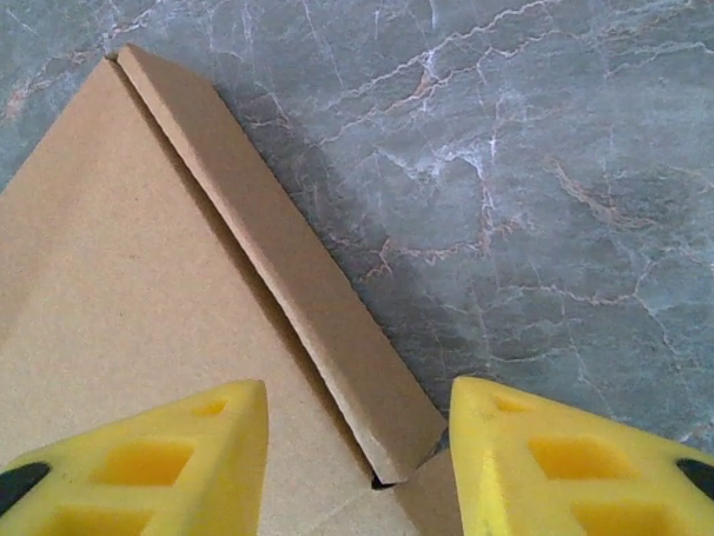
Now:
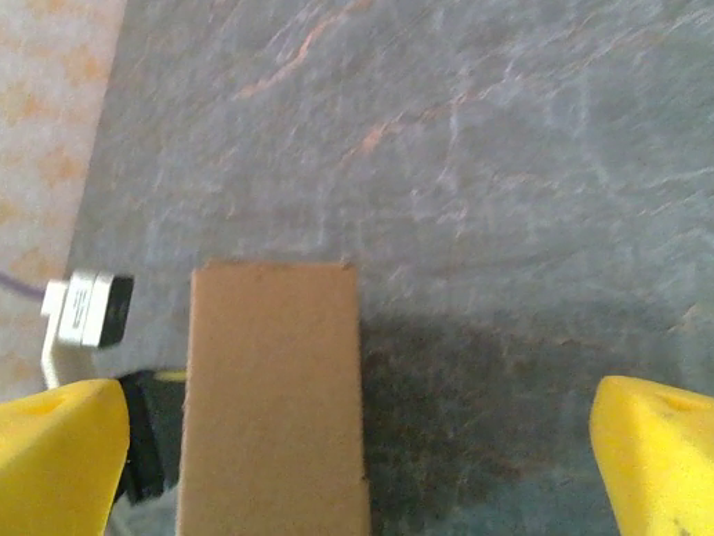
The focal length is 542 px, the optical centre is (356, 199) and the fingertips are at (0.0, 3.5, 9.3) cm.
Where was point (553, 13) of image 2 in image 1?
out of view
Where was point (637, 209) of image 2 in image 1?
[318, 137]
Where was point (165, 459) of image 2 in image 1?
out of view
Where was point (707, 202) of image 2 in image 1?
[386, 116]
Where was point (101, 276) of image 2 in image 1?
out of view
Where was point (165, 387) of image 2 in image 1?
out of view
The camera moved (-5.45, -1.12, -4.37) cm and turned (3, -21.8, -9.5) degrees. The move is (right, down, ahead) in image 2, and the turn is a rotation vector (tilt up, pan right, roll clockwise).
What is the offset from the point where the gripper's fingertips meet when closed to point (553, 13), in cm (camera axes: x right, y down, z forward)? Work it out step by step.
In image 1: out of view, so can't triangulate
Estimated depth ≈ 25.3 cm
Right of the camera ≈ 9.3 cm
Down from the camera ≈ -8.8 cm
From the fingertips = (right, down, depth) - fingertips = (9.3, -8.8, 25.3) - (0.0, 3.5, 9.3) = (9.3, -12.3, 16.0) cm
Between the fingers? no
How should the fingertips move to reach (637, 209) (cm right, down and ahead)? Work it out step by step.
In image 1: (318, 137)
Lens distortion: small
Corrected for the turn = (318, 137) rotated by (-3, 21.8, 9.5) degrees = (538, 176)
Parallax in x = 538 - 637 = -99 px
Pixels from centre = 538 - 356 = 182 px
Depth = (focal length · move right - pixels from centre · move ahead) / parallax = (542 · (-5.45) - 182 · (-4.37)) / (-99) = (-2953.9 - (-795.34)) / (-99) = -2158.56 / (-99) = 21.8 cm
Right of the camera = (x - centre x) · depth / focal length = (637 - 356) · 21.8 / 542 = 11.3 cm
Down from the camera = (y - centre y) · depth / focal length = (209 - 199) · 21.8 / 542 = 0.4 cm
From the fingertips = (right, down, depth) - fingertips = (11.3, 0.4, 21.8) - (0.0, 3.5, 9.3) = (11.3, -3.1, 12.5) cm
Between the fingers? no
